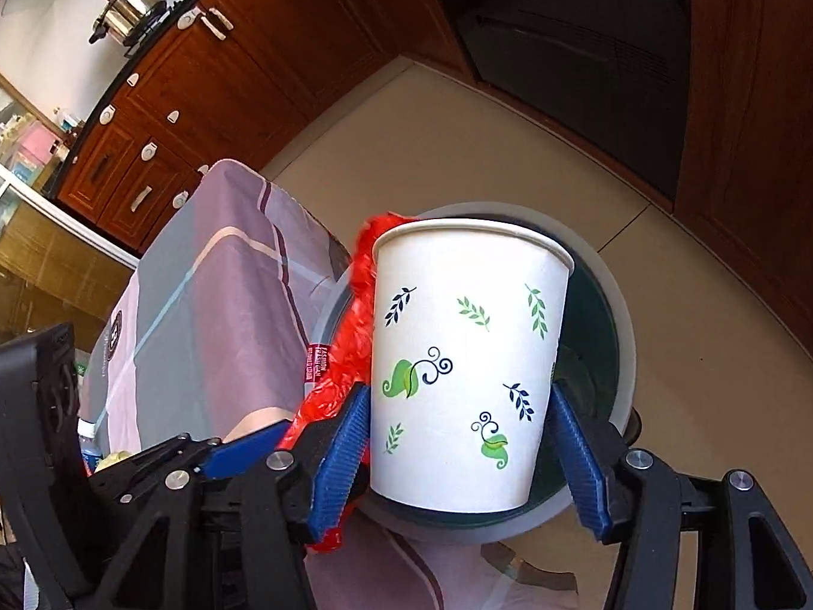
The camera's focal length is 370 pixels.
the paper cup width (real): 55 mm
